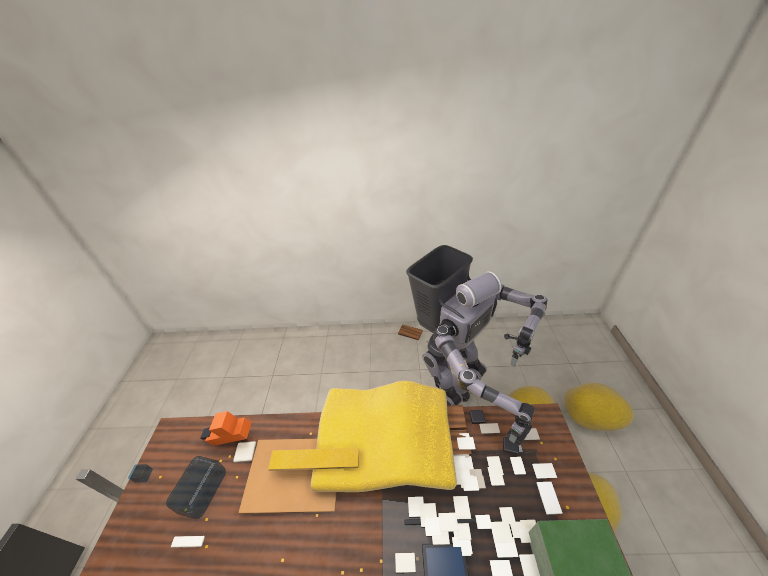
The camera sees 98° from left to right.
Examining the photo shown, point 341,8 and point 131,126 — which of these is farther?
point 131,126

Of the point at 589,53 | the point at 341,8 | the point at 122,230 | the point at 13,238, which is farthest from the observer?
the point at 122,230

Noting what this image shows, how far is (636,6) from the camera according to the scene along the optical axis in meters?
1.822

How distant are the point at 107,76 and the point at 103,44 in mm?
169

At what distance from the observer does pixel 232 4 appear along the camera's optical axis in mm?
1801

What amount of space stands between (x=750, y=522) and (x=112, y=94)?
4705mm

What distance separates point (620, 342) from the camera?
3085 millimetres

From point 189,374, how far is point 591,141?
382.7 cm

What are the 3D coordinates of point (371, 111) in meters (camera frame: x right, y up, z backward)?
(-0.081, 1.145, -2.155)

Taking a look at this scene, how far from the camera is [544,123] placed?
7.258ft

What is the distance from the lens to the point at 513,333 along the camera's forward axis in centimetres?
327.5

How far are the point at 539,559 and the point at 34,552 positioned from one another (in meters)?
2.653

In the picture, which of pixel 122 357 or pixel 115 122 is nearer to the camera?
pixel 115 122

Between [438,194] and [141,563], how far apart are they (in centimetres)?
264.7

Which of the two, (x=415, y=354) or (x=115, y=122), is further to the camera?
(x=415, y=354)

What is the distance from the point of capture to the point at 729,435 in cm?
212.4

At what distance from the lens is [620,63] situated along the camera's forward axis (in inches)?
78.54

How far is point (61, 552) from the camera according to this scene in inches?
78.69

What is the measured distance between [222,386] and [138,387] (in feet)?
2.600

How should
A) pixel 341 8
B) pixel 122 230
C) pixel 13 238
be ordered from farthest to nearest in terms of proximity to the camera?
pixel 122 230, pixel 13 238, pixel 341 8

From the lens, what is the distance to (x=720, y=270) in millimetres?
2130

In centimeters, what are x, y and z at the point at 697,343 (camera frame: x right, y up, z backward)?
(218.8, -38.7, -231.8)

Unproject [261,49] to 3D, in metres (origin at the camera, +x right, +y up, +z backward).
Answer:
(-0.713, 1.388, -1.933)
